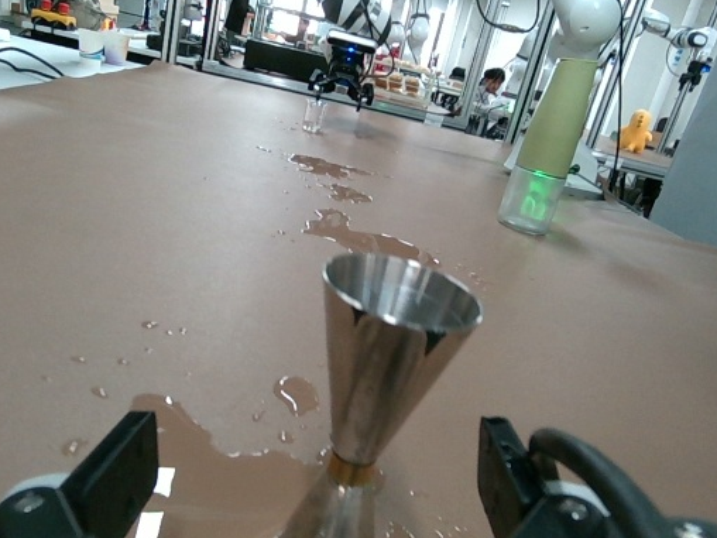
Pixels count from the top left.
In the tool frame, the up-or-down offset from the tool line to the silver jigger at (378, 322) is 4.3 centimeters up.
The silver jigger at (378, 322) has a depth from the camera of 13.7 centimeters.
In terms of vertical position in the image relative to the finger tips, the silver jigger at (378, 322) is further up.
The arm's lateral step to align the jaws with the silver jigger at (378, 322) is 1.7 centimeters to the right.
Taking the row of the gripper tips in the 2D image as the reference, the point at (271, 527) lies below it.
